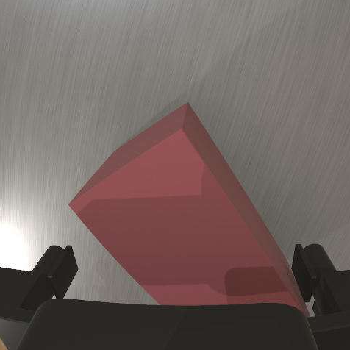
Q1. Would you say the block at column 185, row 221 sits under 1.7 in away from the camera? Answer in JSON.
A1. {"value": false}

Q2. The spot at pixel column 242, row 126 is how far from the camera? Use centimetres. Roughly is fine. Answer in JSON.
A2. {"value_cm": 12}

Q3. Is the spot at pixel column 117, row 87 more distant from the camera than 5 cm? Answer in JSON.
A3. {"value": true}

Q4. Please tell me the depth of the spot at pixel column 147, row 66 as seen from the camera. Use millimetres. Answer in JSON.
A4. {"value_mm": 117}

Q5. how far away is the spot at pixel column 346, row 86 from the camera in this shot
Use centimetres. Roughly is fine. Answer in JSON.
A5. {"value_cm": 11}

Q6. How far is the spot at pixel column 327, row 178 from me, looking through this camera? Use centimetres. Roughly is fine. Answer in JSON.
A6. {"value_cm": 13}

